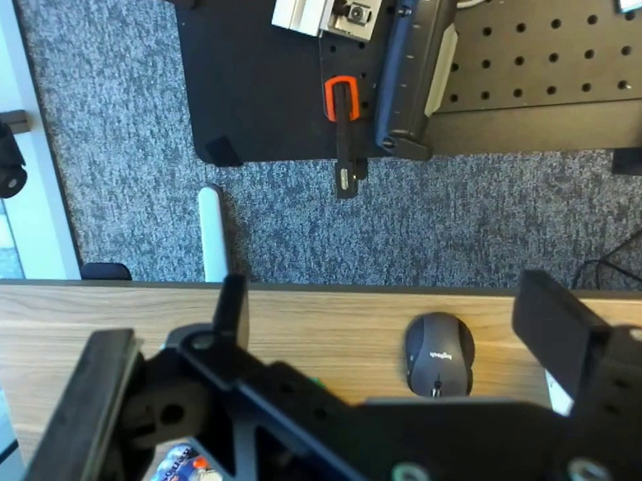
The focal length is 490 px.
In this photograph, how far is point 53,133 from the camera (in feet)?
4.533

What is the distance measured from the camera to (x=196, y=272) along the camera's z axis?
1.470 metres

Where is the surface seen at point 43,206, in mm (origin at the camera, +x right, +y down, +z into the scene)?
(-844, -105, 1450)

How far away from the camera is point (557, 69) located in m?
0.410

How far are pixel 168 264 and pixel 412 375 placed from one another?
3.674 feet

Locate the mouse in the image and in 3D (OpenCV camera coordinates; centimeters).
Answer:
(440,355), at (11.6, 11.2, 48.7)

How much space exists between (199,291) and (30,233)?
3.950ft

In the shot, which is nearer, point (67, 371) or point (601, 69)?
point (601, 69)

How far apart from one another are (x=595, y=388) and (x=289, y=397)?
0.184 ft

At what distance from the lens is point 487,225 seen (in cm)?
124.0

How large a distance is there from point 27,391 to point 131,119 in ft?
2.806

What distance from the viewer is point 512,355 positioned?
52.2cm

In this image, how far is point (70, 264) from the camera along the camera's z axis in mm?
1509

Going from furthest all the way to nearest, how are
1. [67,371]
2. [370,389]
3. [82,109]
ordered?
[82,109] → [67,371] → [370,389]

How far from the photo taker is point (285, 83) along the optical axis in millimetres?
465

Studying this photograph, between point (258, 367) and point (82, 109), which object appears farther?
point (82, 109)

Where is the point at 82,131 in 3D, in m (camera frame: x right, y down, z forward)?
(-0.680, -0.310, 1.364)

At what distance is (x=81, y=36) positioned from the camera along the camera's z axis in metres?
1.274

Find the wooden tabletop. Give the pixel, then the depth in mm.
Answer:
(329, 327), 554 mm
